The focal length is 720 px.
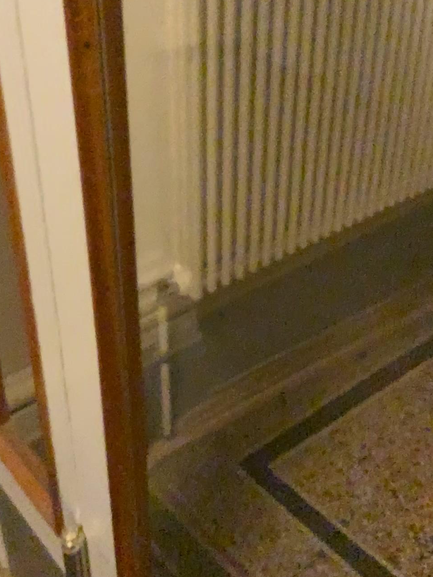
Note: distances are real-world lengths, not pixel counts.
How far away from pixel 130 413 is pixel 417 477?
1.19 meters

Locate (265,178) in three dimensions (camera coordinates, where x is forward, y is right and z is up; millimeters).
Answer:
(1743, 118, 267)

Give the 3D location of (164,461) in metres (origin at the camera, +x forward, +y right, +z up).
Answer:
(1.88, -0.13, -0.44)

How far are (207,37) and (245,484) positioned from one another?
1067 millimetres

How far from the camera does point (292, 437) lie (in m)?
1.97

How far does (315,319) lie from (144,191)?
85cm

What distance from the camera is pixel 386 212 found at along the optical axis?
223cm

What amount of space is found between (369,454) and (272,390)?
0.34 meters

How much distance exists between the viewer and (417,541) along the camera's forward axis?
1707 millimetres

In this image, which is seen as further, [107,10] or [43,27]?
[43,27]

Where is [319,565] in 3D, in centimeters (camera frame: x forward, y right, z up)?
(165, 22, -60)

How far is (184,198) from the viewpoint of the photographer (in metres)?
1.61

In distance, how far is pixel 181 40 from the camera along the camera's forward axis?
143 centimetres

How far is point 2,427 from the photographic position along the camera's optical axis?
4.41 ft

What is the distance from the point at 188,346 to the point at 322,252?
526 mm

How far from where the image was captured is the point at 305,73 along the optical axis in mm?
1679

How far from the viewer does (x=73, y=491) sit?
1051 millimetres

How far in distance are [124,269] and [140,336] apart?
3.56 feet

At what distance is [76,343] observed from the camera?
86cm
